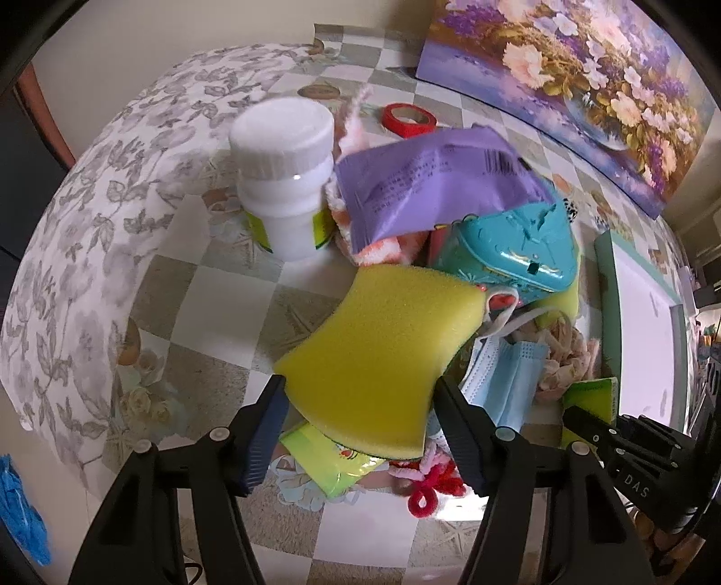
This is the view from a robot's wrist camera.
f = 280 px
Which one is closer up, pixel 382,346 or pixel 576,436? Tell me briefly.
Pixel 382,346, I think.
Which is nearest the camera out of pixel 375,338 and pixel 167,331? Tell me briefly.
I'd say pixel 375,338.
Assess if pixel 271,362 is at a larger distance from the camera than the yellow sponge at 370,356.
yes
please estimate depth for pixel 163,217
Tell me briefly.
Roughly 19.2 centimeters.
